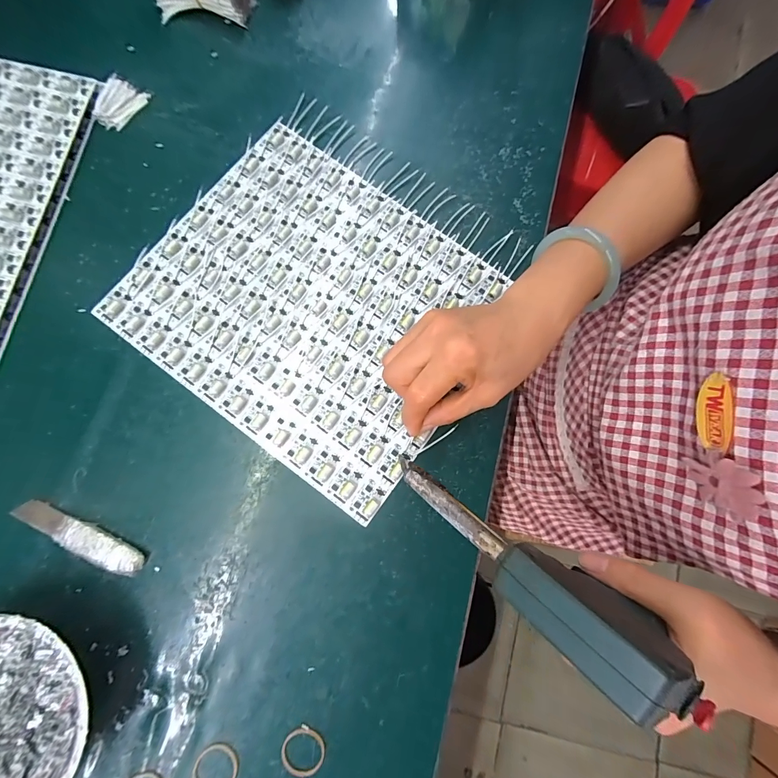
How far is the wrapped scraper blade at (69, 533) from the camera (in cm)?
27.2
